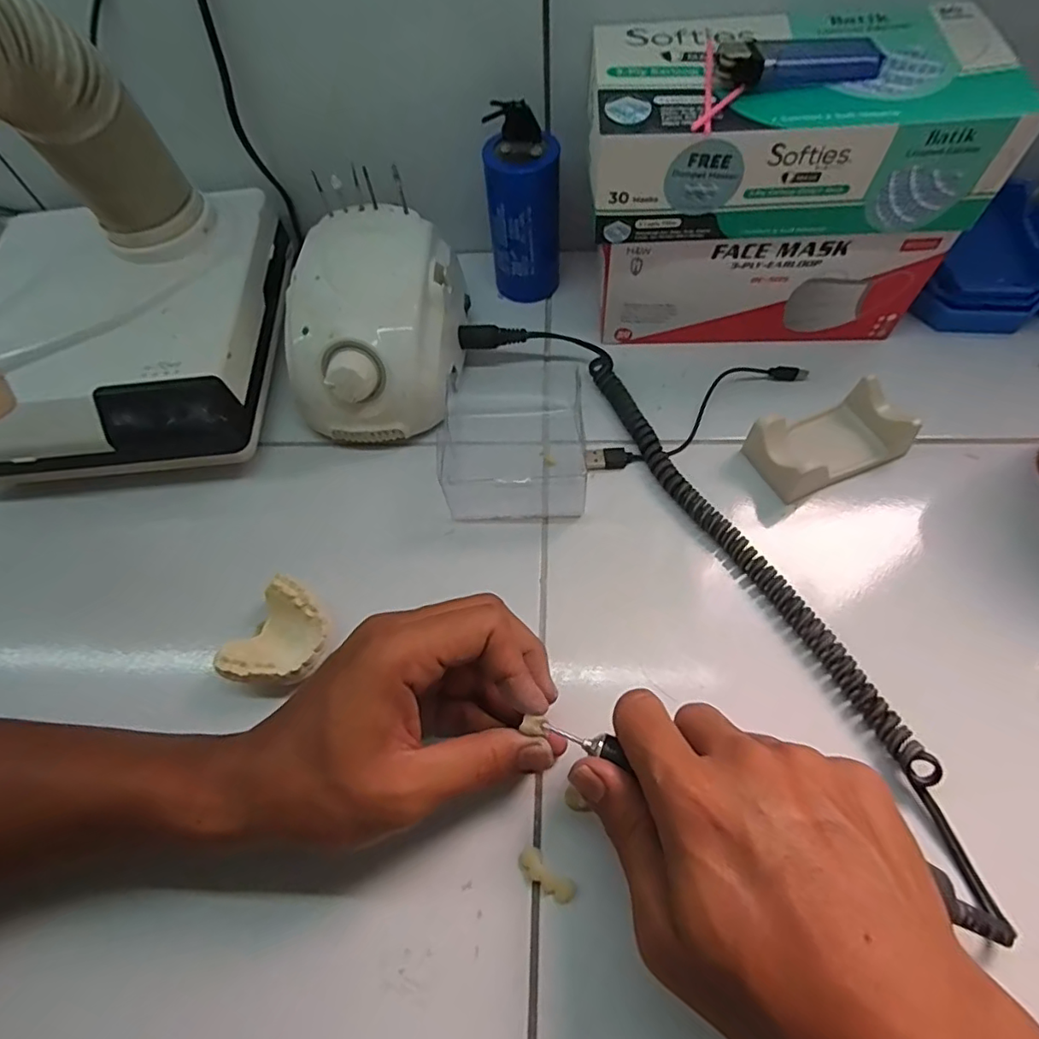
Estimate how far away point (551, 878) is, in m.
0.254
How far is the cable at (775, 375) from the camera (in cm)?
36.5
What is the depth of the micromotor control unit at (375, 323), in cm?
37.3
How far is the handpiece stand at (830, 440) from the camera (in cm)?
33.8
